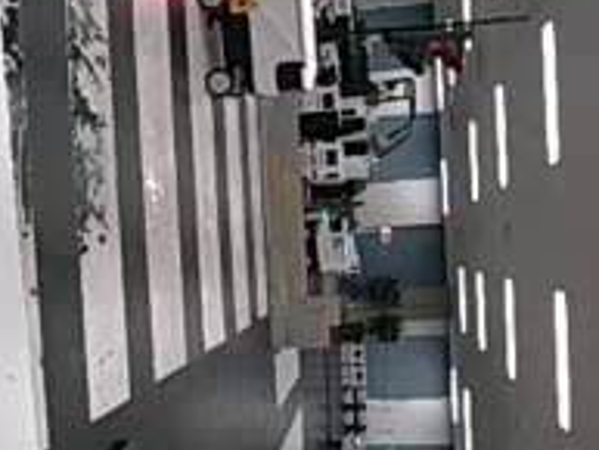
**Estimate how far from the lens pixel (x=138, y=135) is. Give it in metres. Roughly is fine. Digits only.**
3.1

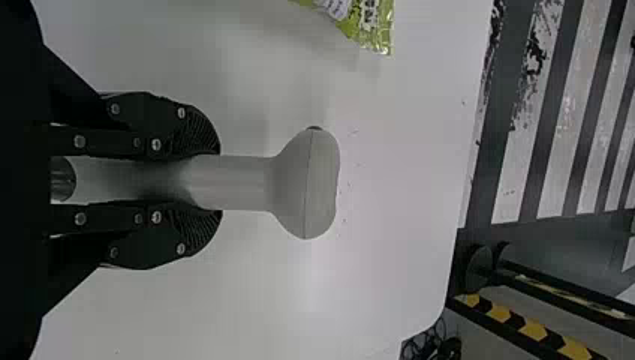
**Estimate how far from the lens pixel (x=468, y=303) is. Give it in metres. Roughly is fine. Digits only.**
2.1

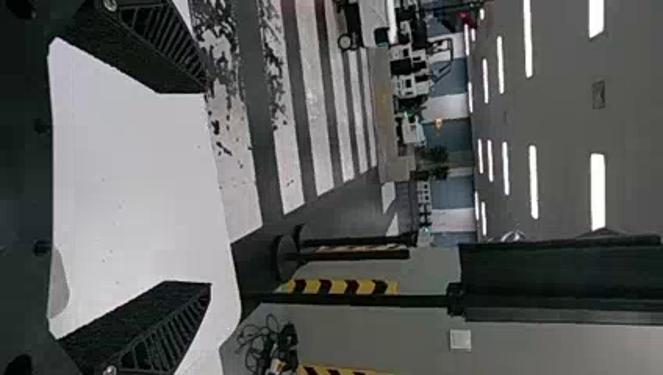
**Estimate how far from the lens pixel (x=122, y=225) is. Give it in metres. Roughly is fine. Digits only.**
0.4

